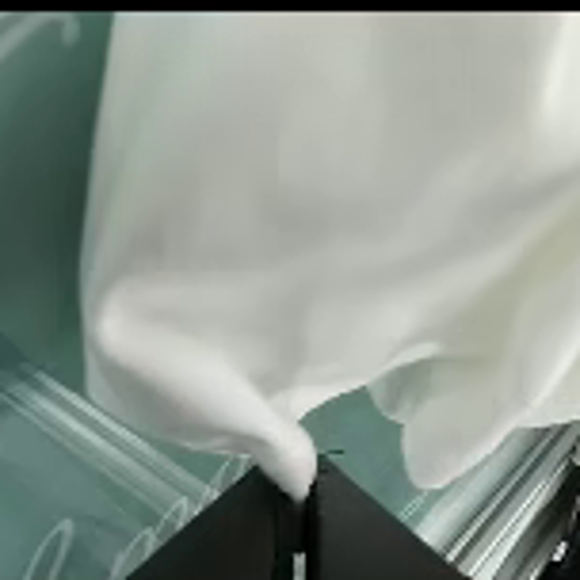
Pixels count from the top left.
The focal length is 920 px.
**Question:** What depth does the camera see the surface at 82,204 at? (in centimeters)
**Answer:** 15.2cm.

**Question:** What depth does the camera see the surface at 162,501 at? (in centimeters)
**Answer:** 20.8cm.

**Question:** What depth does the camera see the surface at 28,181 at? (in centimeters)
**Answer:** 14.1cm.

**Question:** What depth does the camera see the surface at 32,436 at? (in centimeters)
**Answer:** 16.5cm.

